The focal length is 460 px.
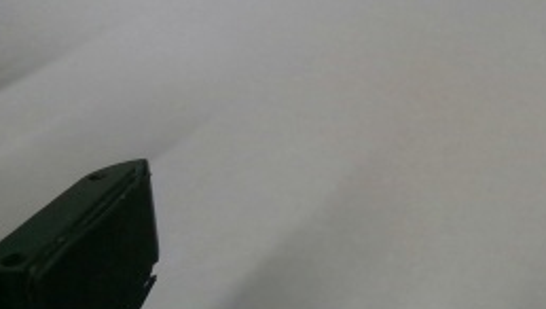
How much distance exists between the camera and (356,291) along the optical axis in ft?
0.49

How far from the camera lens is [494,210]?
0.560 ft

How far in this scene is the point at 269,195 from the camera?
0.558 ft

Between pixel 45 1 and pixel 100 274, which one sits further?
pixel 45 1

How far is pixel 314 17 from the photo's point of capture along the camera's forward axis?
23.4 centimetres

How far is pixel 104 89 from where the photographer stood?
19.6 centimetres

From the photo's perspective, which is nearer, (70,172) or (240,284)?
(240,284)

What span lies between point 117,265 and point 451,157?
147mm

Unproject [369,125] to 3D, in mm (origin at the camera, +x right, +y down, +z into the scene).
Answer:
(41, -12, 193)

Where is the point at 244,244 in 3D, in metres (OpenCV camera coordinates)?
(-0.009, 0.031, 0.158)

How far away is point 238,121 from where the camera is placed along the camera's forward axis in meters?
0.19

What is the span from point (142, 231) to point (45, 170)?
10.3 cm

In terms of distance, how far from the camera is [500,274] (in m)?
0.16

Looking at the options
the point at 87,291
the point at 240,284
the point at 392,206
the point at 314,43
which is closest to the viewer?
the point at 87,291

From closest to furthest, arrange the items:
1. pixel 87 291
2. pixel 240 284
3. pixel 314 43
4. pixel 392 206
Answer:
pixel 87 291 → pixel 240 284 → pixel 392 206 → pixel 314 43

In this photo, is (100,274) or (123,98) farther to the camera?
(123,98)

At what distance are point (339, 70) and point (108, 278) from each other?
159 mm

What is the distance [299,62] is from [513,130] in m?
0.10

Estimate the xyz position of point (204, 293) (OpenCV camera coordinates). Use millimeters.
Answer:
(-21, 44, 148)

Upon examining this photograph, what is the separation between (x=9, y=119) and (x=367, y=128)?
0.14 meters

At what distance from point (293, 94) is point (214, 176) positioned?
0.177 ft

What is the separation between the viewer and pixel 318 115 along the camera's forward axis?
0.638 feet

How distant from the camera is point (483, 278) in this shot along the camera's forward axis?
0.15 m
